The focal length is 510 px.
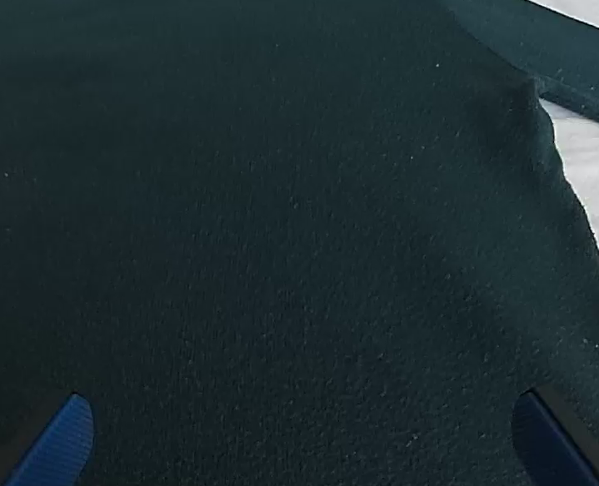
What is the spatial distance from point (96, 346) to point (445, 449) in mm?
121

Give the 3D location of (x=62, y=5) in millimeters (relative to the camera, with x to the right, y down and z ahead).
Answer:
(-179, -179, 328)

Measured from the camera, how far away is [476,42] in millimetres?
294

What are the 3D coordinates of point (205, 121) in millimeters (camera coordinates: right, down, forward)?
(-45, -58, 237)

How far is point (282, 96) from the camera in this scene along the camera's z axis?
0.25 metres

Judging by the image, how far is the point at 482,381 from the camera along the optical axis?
16.2 cm

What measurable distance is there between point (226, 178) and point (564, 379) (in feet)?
0.51

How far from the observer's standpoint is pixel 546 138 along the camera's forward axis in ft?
0.79

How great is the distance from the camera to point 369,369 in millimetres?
165

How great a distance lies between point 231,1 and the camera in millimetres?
321

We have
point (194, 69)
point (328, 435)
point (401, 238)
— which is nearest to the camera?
point (328, 435)

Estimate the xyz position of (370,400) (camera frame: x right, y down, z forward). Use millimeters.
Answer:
(23, 51, 158)

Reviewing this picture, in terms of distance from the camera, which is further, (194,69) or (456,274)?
(194,69)

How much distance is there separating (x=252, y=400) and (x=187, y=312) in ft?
0.13

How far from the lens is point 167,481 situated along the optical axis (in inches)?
5.50

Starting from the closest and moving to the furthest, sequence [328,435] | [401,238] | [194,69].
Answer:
[328,435] < [401,238] < [194,69]

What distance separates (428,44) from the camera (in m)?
0.29

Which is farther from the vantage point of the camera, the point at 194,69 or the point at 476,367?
the point at 194,69

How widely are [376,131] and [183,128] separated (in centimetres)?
9.1

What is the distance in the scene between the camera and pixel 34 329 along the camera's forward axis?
0.549 feet

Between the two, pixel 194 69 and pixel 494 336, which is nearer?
pixel 494 336

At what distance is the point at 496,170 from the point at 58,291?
0.633 ft

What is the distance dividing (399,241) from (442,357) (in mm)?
50
